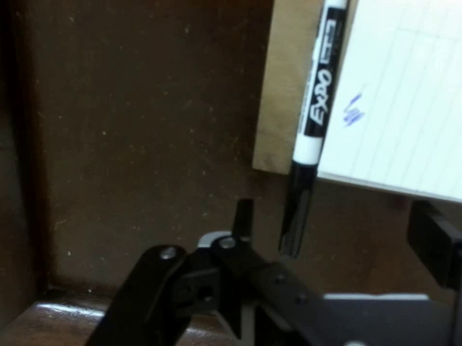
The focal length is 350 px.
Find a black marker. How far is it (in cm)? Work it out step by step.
Pixel: (327, 44)
Endpoints: (298, 124), (325, 130)
Size in pixels = √((325 − 298)² + (130 − 124)²) = 28 px
Physical size ≈ 1.1 cm
Distance = focal length × physical size ÷ size in pixels = 350 × 1.1 ÷ 28 = 13.8 cm
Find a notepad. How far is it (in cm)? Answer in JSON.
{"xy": [439, 53], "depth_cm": 12.8}
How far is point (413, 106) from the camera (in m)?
0.14
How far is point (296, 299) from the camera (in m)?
0.09
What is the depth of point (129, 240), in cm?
19.9
